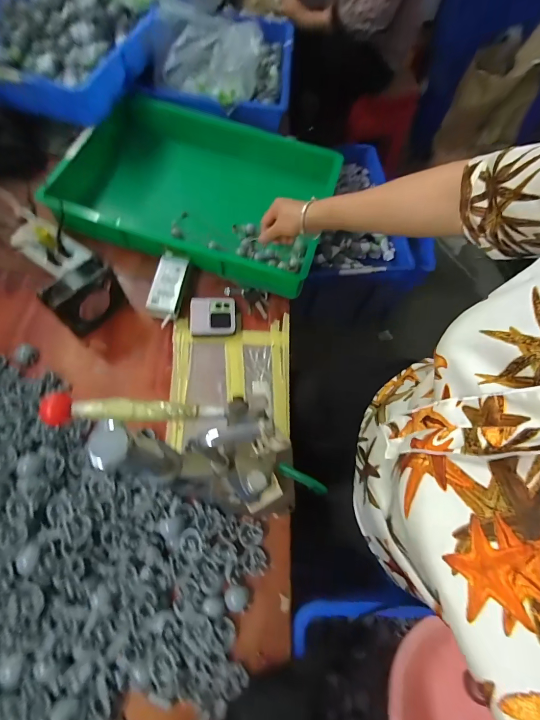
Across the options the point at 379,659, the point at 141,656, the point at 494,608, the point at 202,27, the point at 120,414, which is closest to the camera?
the point at 494,608

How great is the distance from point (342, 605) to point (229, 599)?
184 millimetres

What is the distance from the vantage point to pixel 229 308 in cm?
68.5

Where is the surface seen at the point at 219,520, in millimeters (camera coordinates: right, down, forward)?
(-80, 256, 535)

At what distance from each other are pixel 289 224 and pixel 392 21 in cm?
126.8

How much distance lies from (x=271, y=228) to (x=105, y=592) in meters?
0.614

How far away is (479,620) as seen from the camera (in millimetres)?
184

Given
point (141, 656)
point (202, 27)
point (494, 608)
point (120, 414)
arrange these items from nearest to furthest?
1. point (494, 608)
2. point (120, 414)
3. point (141, 656)
4. point (202, 27)

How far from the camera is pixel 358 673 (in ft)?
2.046

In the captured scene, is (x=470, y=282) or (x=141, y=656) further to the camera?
(x=470, y=282)

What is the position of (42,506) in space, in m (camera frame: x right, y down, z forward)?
(-0.341, 0.221, 0.509)

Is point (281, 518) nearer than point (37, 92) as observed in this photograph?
Yes

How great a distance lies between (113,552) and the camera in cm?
49.4

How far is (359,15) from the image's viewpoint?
116.0cm

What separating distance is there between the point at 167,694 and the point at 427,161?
2879 mm

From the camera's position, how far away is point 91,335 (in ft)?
2.175

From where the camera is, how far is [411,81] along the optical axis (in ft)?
5.172

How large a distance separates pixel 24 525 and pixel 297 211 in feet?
2.042

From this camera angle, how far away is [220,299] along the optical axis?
2.295 ft

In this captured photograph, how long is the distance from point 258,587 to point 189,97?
1.051 m

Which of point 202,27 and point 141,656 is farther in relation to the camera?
point 202,27

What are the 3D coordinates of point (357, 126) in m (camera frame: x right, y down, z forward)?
(0.455, -1.202, 1.764)

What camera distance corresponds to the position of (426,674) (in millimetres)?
687
